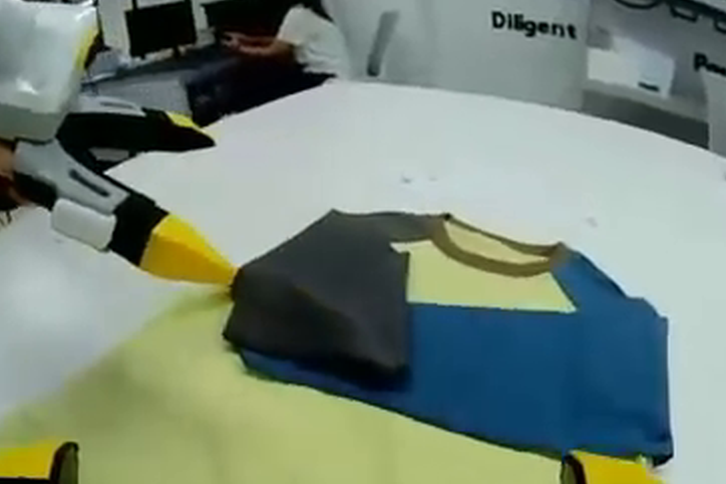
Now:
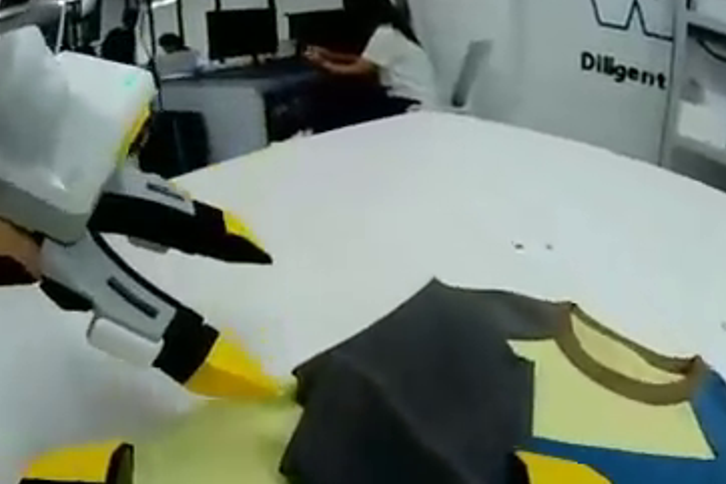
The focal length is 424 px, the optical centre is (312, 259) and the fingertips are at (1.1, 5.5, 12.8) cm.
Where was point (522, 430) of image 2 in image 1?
[401, 297]
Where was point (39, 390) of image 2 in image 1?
[34, 332]
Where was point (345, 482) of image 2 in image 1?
[271, 340]
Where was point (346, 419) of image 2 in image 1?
[268, 302]
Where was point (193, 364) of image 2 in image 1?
[144, 235]
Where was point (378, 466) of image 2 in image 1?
[292, 326]
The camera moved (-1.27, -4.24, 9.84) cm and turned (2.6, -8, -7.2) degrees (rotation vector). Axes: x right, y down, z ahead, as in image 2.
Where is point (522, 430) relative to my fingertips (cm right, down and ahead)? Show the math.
In image 1: (401, 297)
Lens distortion: too large to triangulate
Depth ≈ 20.1 cm
Right of the camera ≈ 11.6 cm
Down from the camera ≈ 9.5 cm
Offset = (right, down, depth) - fingertips = (11.6, 9.5, 20.1) - (1.1, 5.5, 12.8) = (10.5, 4.0, 7.3) cm
Between the fingers? no
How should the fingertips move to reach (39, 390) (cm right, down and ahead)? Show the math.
In image 1: (34, 332)
Lens distortion: too large to triangulate
Depth ≈ 24.7 cm
Right of the camera ≈ -19.5 cm
Down from the camera ≈ 9.3 cm
Offset = (right, down, depth) - fingertips = (-19.5, 9.3, 24.7) - (1.1, 5.5, 12.8) = (-20.6, 3.8, 11.9) cm
Between the fingers? no
